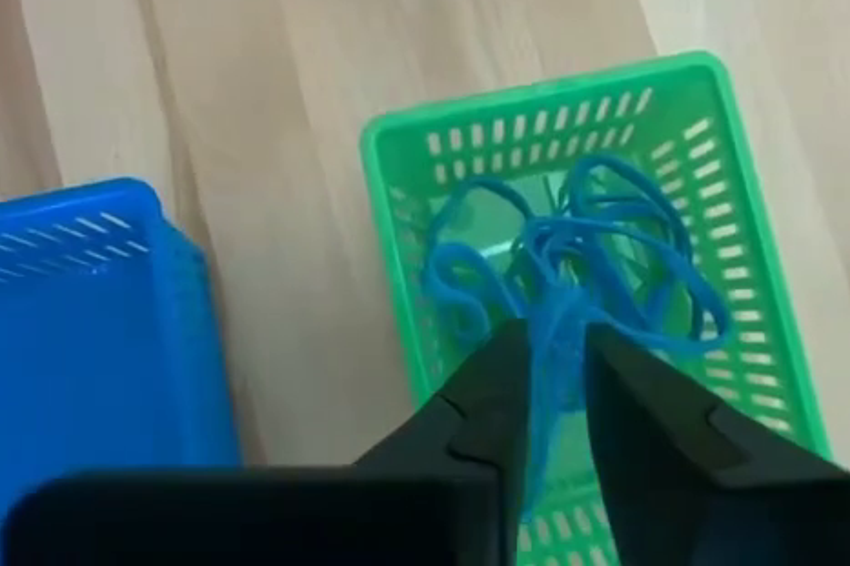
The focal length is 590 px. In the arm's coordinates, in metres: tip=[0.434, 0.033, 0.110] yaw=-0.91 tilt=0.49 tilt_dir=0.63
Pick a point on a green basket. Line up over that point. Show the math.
Green basket: pixel (585, 257)
Where the gripper would land: (530, 329)
Gap right in the picture ≈ 0.020 m
Gap up in the picture ≈ 0.026 m
Picture right, in the arm's axes = (cos(yaw), sin(yaw)) = (cos(-0.91), sin(-0.91)) = (0.614, -0.790)
Picture up, in the arm's axes = (-sin(yaw), cos(yaw)) = (0.790, 0.614)
Move = gap right × picture right + gap up × picture up = 0.020 × (0.614, -0.790) + 0.026 × (0.790, 0.614) = (0.033, 0.000) m
Target = tip + move = (0.434, 0.033) + (0.033, 0.000) = (0.467, 0.033) m
Distance to move = √(0.033² + 0.000²) = 0.033 m
Lined up to begin with (within 0.02 m)? 0.033 ≥ 0.02, so no
